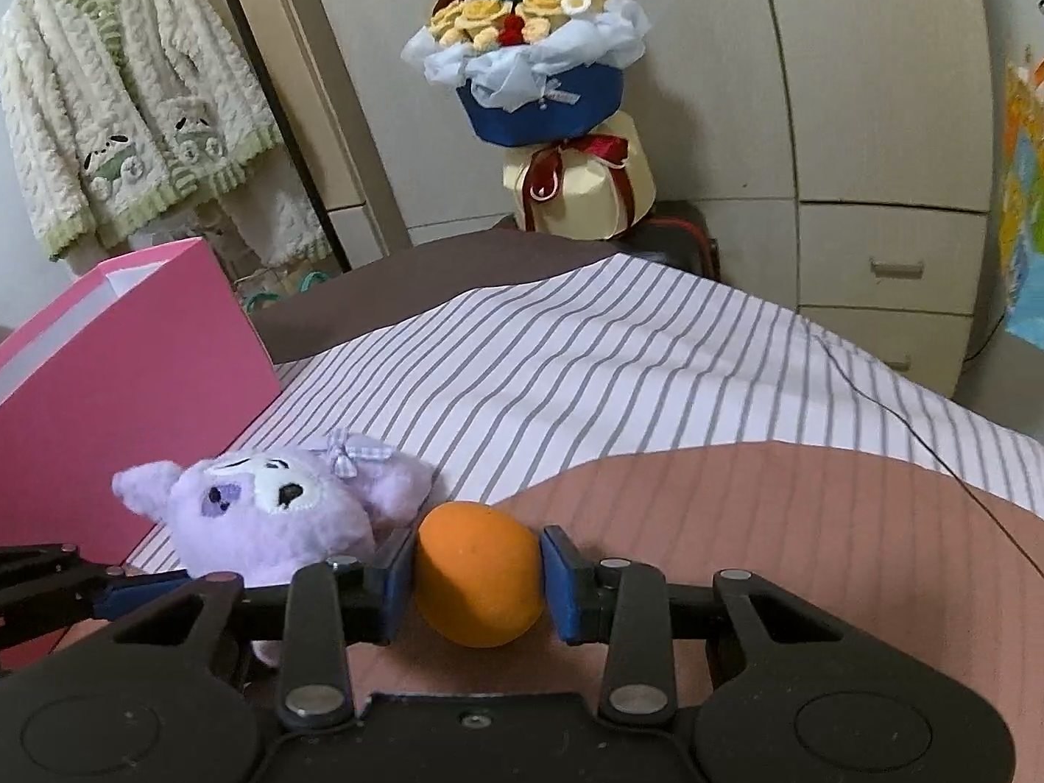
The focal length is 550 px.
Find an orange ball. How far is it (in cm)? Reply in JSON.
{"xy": [475, 573], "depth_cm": 12.7}
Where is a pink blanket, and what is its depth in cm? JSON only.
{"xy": [799, 546], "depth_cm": 16.0}
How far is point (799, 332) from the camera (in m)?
0.301
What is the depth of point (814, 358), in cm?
25.3
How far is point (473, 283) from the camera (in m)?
0.380
